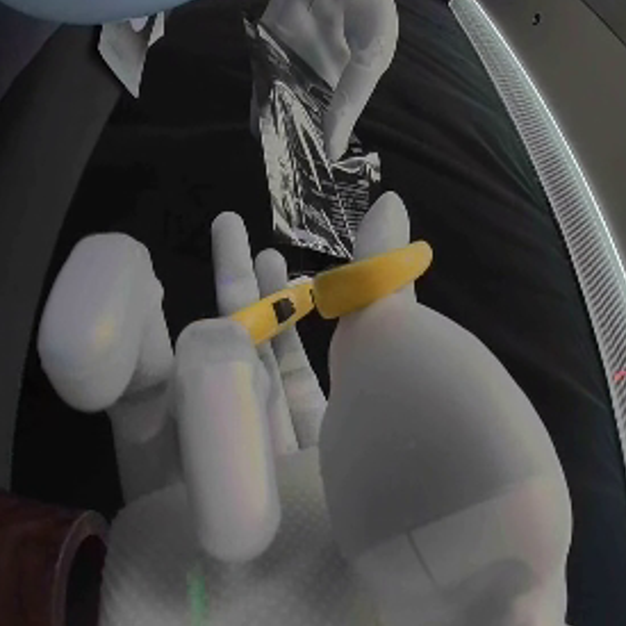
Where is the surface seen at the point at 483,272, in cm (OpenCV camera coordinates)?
(55.3, -10.7, 89.4)

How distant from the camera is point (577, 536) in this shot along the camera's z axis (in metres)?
0.627

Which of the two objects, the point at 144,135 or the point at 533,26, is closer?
the point at 144,135

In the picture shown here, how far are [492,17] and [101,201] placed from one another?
2383mm

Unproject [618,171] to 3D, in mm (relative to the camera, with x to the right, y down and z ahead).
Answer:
(1341, -510, 867)

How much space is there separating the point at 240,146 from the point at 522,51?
1.804 m

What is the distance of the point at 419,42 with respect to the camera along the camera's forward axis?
4.320 feet

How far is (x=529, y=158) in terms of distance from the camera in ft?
4.320

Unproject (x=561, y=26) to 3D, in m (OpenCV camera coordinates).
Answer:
(1.310, -1.283, 1.024)

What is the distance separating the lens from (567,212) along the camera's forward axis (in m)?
1.124

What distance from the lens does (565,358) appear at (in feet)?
2.942

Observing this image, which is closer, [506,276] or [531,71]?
[506,276]

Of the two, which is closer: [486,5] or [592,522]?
[592,522]

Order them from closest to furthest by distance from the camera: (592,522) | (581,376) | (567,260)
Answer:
(592,522) → (581,376) → (567,260)

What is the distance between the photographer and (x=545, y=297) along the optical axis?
0.975m

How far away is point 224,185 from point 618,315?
1.537m

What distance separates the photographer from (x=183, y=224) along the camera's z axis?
2.049 feet

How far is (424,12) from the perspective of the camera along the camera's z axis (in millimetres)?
1534

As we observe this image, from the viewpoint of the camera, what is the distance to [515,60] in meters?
1.332

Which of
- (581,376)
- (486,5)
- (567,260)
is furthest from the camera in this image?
(486,5)

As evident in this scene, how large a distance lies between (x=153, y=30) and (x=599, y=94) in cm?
175.6

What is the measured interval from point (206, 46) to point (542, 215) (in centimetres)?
152.6

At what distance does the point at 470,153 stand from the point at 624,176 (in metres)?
0.757
